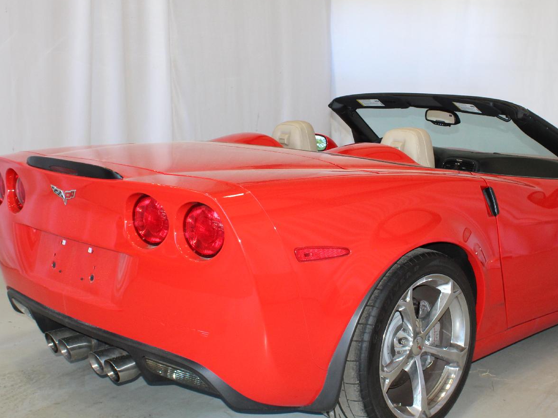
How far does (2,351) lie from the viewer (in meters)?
3.21

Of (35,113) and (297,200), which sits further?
(35,113)

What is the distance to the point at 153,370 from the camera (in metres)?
2.13

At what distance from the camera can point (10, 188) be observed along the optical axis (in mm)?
2520

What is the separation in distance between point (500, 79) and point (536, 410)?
5.52 meters

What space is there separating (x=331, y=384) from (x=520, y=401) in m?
0.98

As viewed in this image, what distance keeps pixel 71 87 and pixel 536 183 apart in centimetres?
336

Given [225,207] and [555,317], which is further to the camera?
[555,317]

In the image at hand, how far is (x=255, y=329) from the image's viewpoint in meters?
1.90

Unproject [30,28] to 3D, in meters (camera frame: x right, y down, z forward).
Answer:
(-1.56, -1.14, 4.75)

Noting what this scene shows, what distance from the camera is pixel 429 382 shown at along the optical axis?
248cm

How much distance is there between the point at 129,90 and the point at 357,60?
3366mm

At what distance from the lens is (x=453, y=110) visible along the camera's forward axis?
3133mm

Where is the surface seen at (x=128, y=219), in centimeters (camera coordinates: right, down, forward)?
(-41, 3, 207)

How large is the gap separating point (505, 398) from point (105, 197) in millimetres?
1622

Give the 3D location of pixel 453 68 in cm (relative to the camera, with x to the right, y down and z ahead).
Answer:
(186, -150, 776)

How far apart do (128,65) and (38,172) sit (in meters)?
3.39

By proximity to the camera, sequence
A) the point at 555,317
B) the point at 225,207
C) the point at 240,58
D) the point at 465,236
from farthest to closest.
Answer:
the point at 240,58 → the point at 555,317 → the point at 465,236 → the point at 225,207

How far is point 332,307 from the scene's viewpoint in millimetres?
2022

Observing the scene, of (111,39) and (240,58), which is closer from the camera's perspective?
(111,39)

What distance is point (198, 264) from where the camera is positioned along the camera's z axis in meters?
1.92

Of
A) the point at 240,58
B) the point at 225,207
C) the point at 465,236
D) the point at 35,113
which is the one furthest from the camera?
the point at 240,58

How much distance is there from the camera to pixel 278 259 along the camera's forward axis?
1.90 m
